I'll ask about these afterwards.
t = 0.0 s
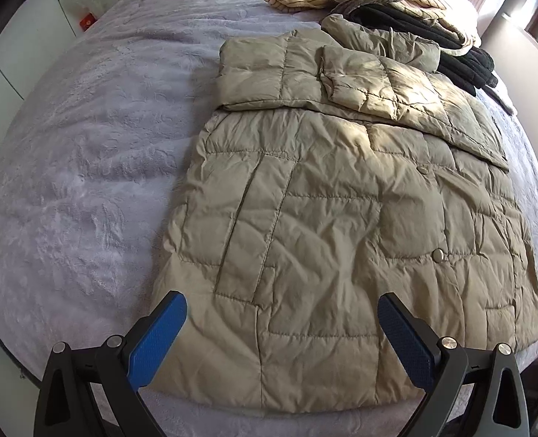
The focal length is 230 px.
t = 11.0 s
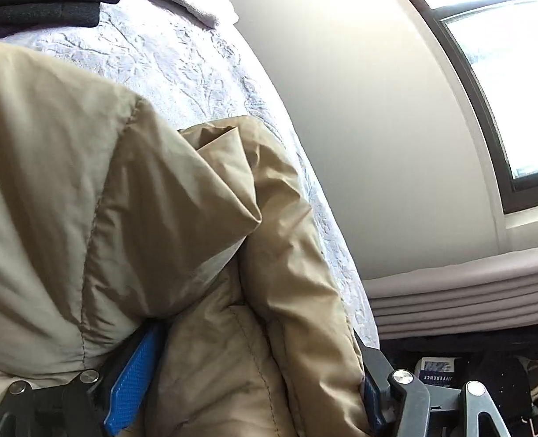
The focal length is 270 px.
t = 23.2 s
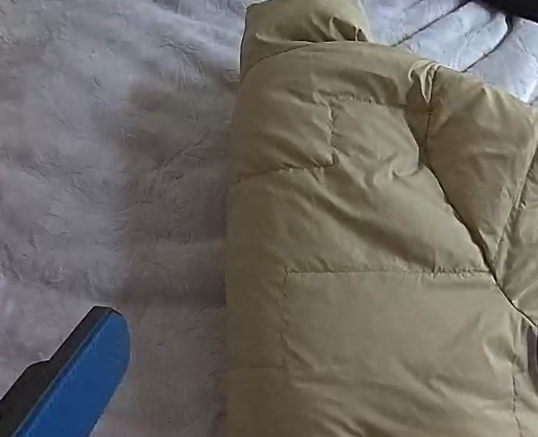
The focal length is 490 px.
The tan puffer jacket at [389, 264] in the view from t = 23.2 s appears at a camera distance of 12.0 in.
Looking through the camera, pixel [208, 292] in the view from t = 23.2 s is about 15.9 in away.
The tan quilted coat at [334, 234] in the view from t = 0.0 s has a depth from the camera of 7.9 in.
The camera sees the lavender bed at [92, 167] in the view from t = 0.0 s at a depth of 10.6 in.
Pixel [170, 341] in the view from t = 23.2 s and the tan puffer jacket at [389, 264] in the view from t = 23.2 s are 7.5 in apart.
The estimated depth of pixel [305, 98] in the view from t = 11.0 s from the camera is 32.4 in.
